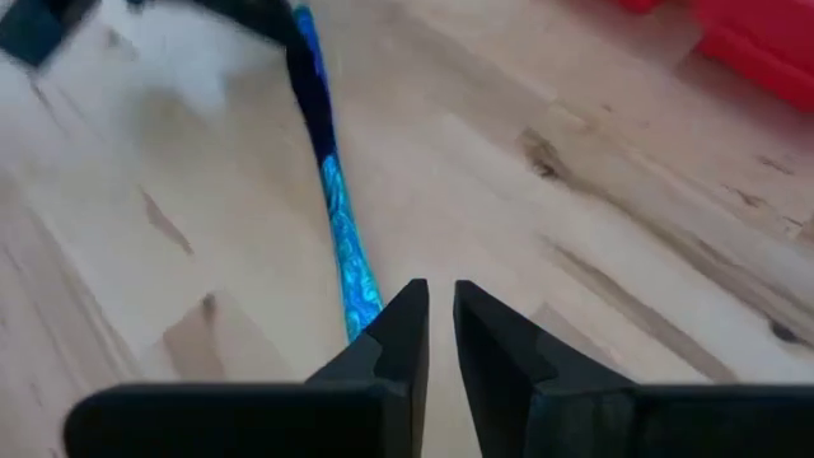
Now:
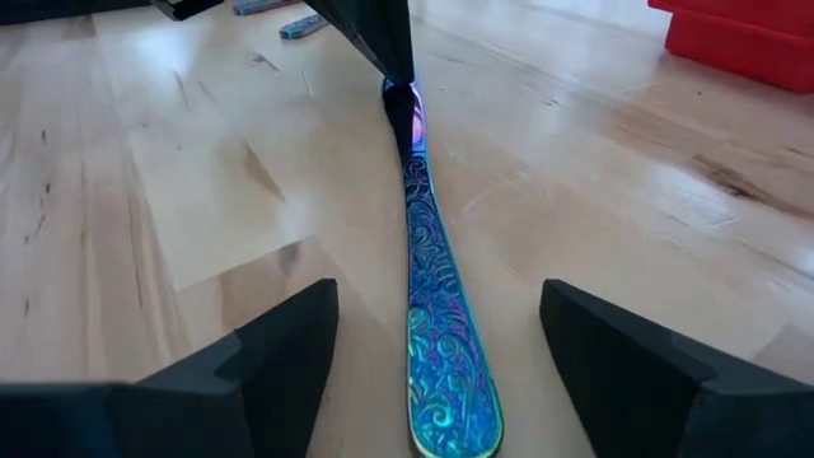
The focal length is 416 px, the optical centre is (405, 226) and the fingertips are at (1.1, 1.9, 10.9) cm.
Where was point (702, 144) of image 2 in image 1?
[534, 111]
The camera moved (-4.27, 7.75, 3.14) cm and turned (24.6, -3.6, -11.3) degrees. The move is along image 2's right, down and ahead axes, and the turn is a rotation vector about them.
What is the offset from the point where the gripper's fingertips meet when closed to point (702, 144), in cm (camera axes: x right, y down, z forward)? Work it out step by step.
In image 1: (534, 111)
Lens distortion: small
Corrected for the turn = (534, 111) rotated by (-24.6, 3.6, 11.3) degrees = (564, 322)
Disparity in y = 322 - 144 = 178 px
Pixels from centre = 322 - 226 = 96 px
Depth = (focal length × move down - pixels from centre × move ahead) / disparity = (416 × 7.75 - 96 × 3.14) / 178 = (3224 - 301.44) / 178 = 2922.56 / 178 = 16.4 cm
Right of the camera ≈ 11.9 cm
Down from the camera ≈ -3.3 cm
From the fingertips = (right, down, depth) - fingertips = (11.9, -3.3, 16.4) - (1.1, 1.9, 10.9) = (10.8, -5.2, 5.5) cm
Would the fingertips close on that exact spot? no
